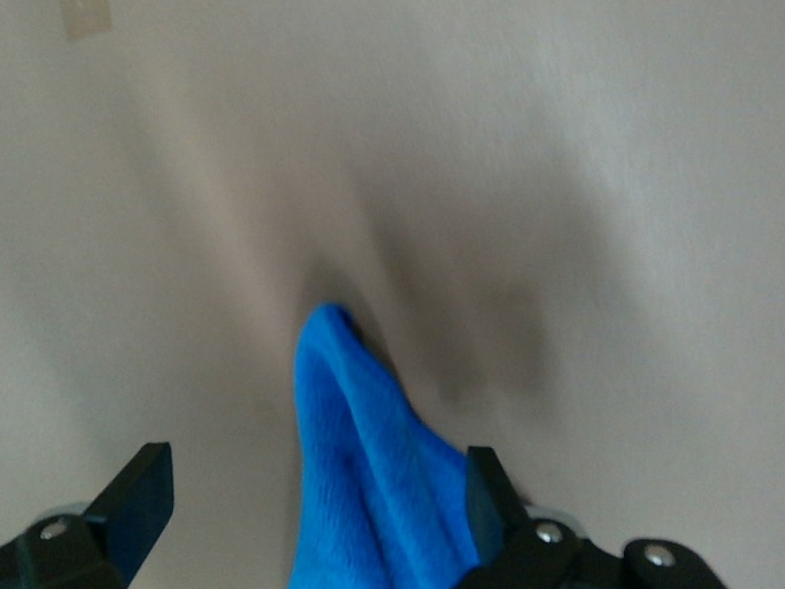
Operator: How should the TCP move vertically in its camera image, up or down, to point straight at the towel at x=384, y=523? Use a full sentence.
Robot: To line up on the towel at x=384, y=523, the camera view shows the gripper should go down.
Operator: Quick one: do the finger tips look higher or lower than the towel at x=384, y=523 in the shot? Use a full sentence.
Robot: In the shot, the finger tips appear higher than the towel at x=384, y=523.
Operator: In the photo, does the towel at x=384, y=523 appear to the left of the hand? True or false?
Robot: False
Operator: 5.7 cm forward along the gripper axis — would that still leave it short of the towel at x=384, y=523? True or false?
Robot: False
